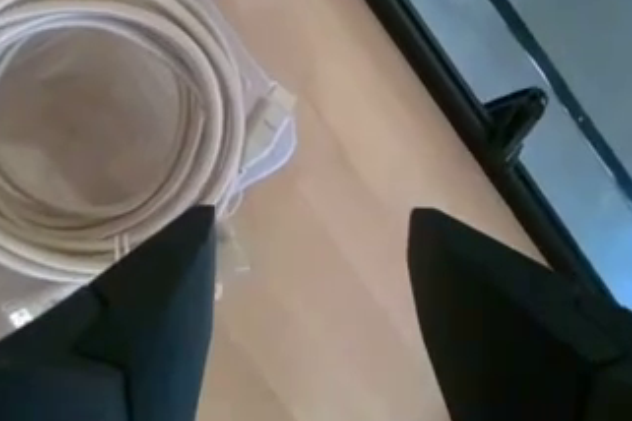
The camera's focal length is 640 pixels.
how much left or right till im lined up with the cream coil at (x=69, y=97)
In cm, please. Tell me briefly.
12.0 cm left or so.
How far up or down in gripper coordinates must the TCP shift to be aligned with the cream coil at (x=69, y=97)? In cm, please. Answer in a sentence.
It's 5.9 cm down.
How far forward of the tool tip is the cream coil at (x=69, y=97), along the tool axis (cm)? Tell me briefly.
25.4 cm forward.
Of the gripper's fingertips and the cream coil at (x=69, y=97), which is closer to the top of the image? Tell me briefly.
The cream coil at (x=69, y=97) is nearer the top of the image than the gripper's fingertips.
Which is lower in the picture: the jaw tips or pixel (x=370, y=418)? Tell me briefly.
In the picture, pixel (x=370, y=418) appears lower than the jaw tips.
